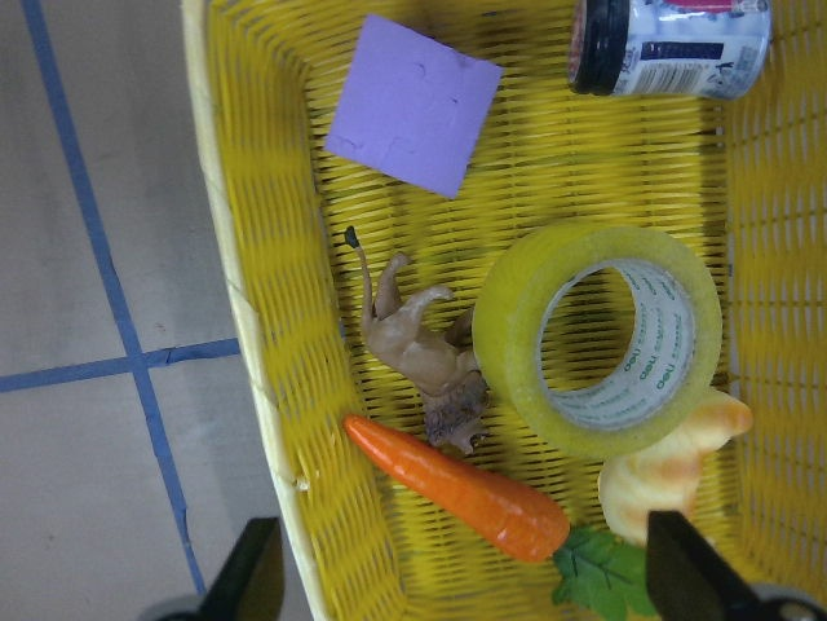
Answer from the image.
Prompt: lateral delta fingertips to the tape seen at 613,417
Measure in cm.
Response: right: 8.1 centimetres

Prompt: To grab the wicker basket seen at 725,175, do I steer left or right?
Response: right

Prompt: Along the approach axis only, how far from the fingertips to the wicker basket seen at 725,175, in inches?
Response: 6.5 inches

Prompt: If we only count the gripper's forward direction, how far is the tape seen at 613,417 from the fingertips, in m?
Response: 0.128 metres

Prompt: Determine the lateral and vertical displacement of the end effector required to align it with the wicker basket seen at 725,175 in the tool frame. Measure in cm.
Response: right: 14.7 centimetres, up: 11.3 centimetres

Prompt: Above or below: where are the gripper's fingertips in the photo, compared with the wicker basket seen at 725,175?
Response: below

